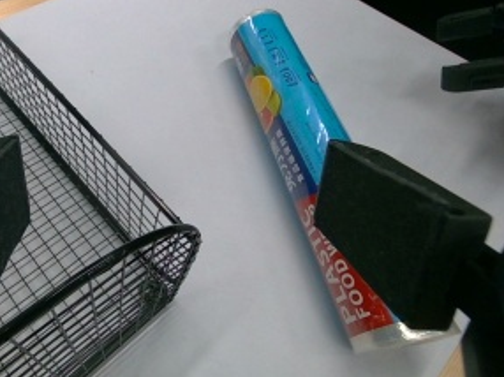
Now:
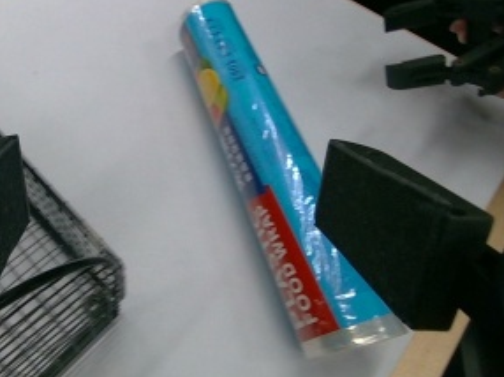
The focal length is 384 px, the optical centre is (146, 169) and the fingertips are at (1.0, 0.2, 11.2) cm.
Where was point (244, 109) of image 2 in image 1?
[298, 114]
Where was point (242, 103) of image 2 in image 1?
[295, 107]
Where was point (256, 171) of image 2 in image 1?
[309, 172]
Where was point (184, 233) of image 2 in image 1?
[234, 228]
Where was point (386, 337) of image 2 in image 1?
[440, 334]
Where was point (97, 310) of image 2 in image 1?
[151, 294]
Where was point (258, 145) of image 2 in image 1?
[311, 147]
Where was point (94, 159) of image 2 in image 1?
[146, 154]
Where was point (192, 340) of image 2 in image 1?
[242, 329]
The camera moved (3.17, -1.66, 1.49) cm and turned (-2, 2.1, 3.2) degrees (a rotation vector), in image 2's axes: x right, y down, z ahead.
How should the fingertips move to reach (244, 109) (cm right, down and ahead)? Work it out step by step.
Same point in image 1: (298, 114)
Lens distortion: small
Corrected for the turn = (298, 114) rotated by (2, -2.1, -3.2) degrees = (279, 93)
Parallax in x = 279 - 244 = 35 px
Pixels from centre = 279 - 146 = 133 px
Depth = (focal length * move right - pixels from centre * move ahead) / parallax = (384 * 3.17 - 133 * 1.49) / 35 = (1217.28 - 198.17) / 35 = 1019.11 / 35 = 29.1 cm
Right of the camera = (x - centre x) * depth / focal length = (244 - 146) * 29.1 / 384 = 7.4 cm
Down from the camera = (y - centre y) * depth / focal length = (109 - 169) * 29.1 / 384 = -4.5 cm
Offset = (right, down, depth) - fingertips = (7.4, -4.5, 29.1) - (1.0, 0.2, 11.2) = (6.4, -4.7, 17.9) cm
Is that point where the fingertips would close? no
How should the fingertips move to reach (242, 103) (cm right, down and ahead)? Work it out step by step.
Same point in image 1: (295, 107)
Lens distortion: small
Corrected for the turn = (295, 107) rotated by (2, -2.1, -3.2) degrees = (276, 86)
Parallax in x = 276 - 242 = 34 px
Pixels from centre = 276 - 146 = 130 px
Depth = (focal length * move right - pixels from centre * move ahead) / parallax = (384 * 3.17 - 130 * 1.49) / 34 = (1217.28 - 193.7) / 34 = 1023.58 / 34 = 30.1 cm
Right of the camera = (x - centre x) * depth / focal length = (242 - 146) * 30.1 / 384 = 7.5 cm
Down from the camera = (y - centre y) * depth / focal length = (103 - 169) * 30.1 / 384 = -5.2 cm
Offset = (right, down, depth) - fingertips = (7.5, -5.2, 30.1) - (1.0, 0.2, 11.2) = (6.5, -5.4, 18.9) cm
Is that point where the fingertips would close? no
